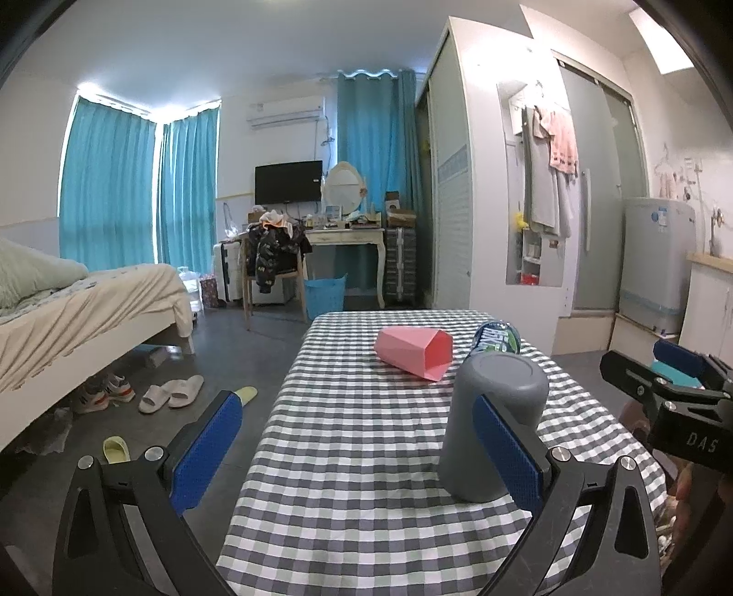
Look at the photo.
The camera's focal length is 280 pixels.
The difference in camera distance, the spot at 564,343 minus the spot at 334,414, is 1.13 m.
From the viewpoint of this photo, the spot at 308,492 is 0.19 m away.
The distance from the camera to the spot at 254,427 comes out to 0.99 m.
Comparing the spot at 569,364 and the spot at 243,311, the more distant object is the spot at 243,311.
The straight-line distance between the spot at 334,414 and the spot at 243,311 is 2.48 m.
The depth of the spot at 541,296 is 1.32 m.
A straight line from the spot at 541,296 to the spot at 569,364 would be 0.46 m long.
